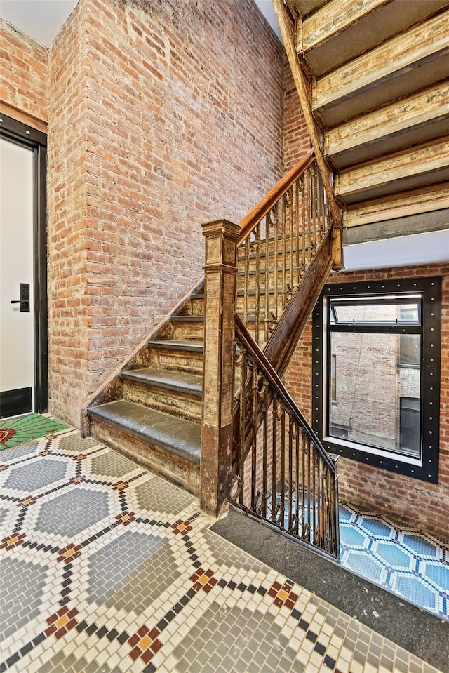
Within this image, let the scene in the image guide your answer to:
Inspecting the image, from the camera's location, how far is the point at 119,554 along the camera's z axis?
1.15m

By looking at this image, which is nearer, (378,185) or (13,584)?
(13,584)

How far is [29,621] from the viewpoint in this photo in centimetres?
90

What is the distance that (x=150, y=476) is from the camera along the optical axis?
5.66 feet

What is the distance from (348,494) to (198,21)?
5512mm

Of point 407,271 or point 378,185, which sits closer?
point 378,185

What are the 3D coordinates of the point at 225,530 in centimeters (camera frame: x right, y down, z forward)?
(0, 81, 129)

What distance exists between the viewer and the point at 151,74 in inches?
102

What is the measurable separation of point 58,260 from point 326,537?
3.15 meters

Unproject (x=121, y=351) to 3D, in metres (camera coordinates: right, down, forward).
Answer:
(-0.81, 0.11, 2.42)

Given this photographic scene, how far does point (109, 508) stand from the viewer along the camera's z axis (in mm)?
1424

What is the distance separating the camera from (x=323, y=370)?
4.17 metres

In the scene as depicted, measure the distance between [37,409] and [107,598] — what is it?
2029mm

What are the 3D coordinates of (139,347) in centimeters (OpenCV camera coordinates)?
(-69, 9, 252)

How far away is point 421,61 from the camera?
144cm

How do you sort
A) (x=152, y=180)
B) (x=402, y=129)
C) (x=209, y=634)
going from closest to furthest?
(x=209, y=634)
(x=402, y=129)
(x=152, y=180)

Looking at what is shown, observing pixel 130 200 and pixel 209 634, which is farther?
pixel 130 200

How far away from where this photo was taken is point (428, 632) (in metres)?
0.88

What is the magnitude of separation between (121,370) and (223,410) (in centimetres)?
129

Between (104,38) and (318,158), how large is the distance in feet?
5.86

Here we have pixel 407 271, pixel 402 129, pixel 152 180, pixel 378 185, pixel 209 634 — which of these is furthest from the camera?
pixel 407 271

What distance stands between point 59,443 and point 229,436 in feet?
4.32

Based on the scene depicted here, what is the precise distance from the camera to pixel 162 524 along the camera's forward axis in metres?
1.33
